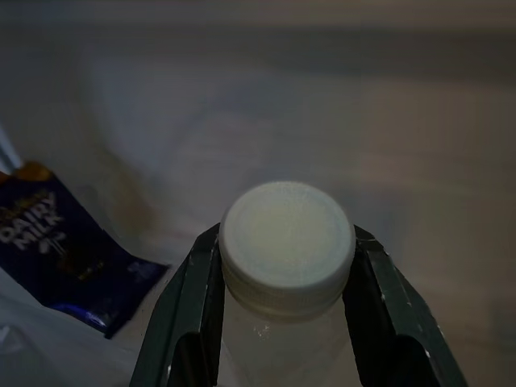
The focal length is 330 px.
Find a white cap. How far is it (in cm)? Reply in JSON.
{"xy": [285, 238], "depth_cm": 8.2}
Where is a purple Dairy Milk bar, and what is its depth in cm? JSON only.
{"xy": [48, 246], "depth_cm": 16.1}
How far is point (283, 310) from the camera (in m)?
0.08
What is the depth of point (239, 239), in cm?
8.2
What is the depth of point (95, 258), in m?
0.19
